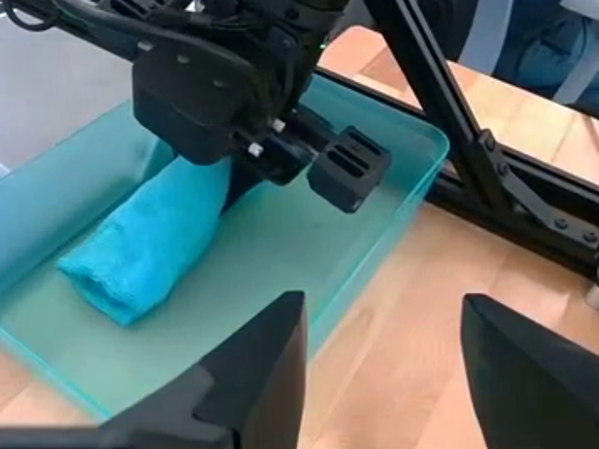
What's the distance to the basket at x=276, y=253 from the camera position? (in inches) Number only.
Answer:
14.4
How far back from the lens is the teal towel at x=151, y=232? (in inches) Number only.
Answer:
12.4
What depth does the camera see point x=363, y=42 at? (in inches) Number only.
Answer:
22.0
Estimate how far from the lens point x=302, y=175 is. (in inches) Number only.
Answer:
16.5
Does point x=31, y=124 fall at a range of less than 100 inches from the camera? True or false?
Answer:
True.
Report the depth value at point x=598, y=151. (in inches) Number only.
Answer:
18.4
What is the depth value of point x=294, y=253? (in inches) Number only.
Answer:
14.4
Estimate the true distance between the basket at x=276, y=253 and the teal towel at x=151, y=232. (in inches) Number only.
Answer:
3.4
